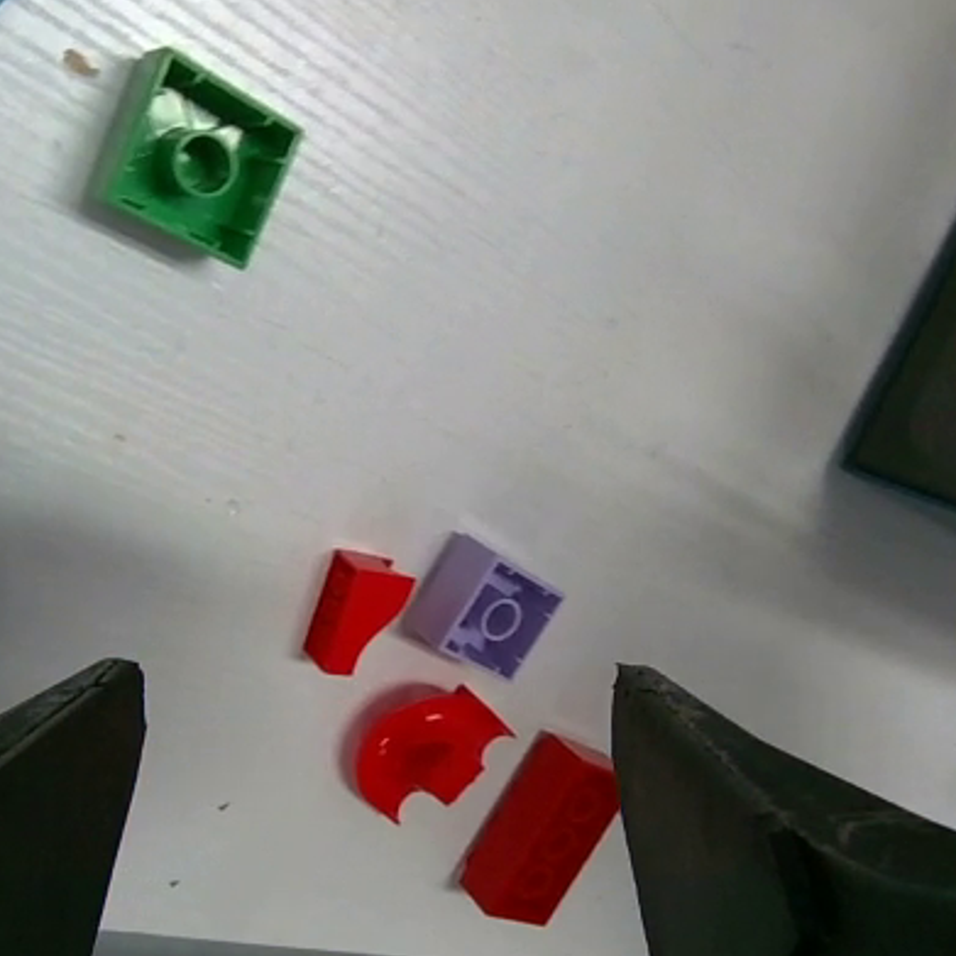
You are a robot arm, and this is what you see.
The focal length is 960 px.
Determine the physical width of the purple lego seen at x=482, y=610.
Around 3.8 cm across.

